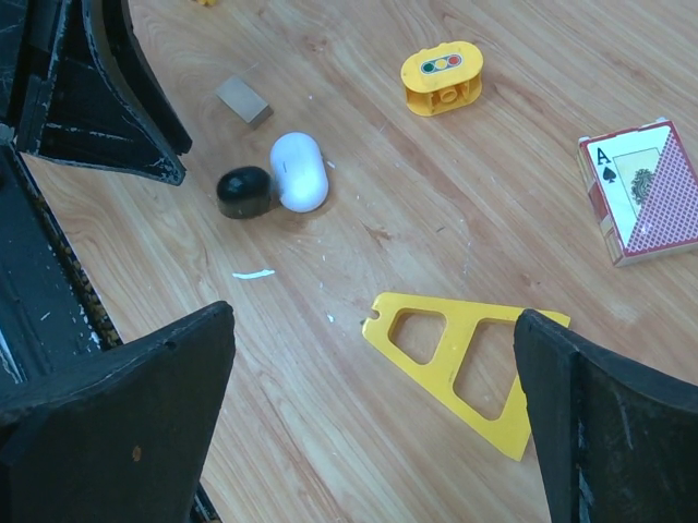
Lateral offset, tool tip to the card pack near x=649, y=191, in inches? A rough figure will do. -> Right: 7 in.
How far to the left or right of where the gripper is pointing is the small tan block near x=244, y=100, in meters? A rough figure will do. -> Left: 0.12 m.
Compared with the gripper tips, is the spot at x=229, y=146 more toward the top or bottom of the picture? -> Top.
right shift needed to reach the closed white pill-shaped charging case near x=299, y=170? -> Nope.
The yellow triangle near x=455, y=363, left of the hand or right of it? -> Right.
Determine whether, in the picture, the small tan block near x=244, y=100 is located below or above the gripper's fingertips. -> Above.
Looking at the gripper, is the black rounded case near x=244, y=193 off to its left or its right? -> Left.
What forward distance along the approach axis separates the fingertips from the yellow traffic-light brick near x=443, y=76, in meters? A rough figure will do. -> Roughly 0.25 m.
